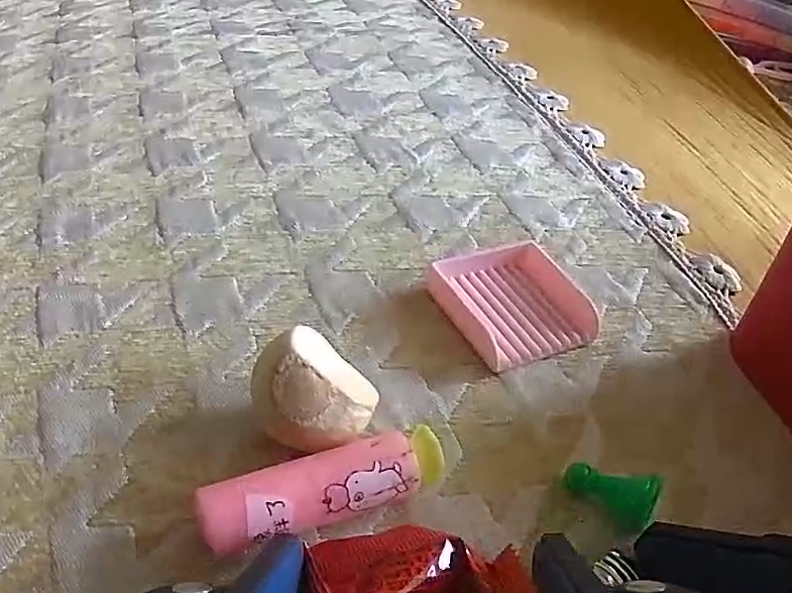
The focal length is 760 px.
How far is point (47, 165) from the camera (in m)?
0.261
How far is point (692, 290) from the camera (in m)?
0.268
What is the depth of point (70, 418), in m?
0.185
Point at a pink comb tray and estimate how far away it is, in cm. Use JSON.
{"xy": [513, 303], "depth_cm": 23.8}
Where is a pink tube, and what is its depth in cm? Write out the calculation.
Location: (305, 493)
Opposite edges: (310, 455), (330, 522)
Size in the image = sqrt((330 - 310)^2 + (522 - 455)^2) = 70 px
Actual size ≈ 1.6 cm
Depth = focal length * actual size / size in the image = 760 * 1.6 / 70 = 17.4 cm
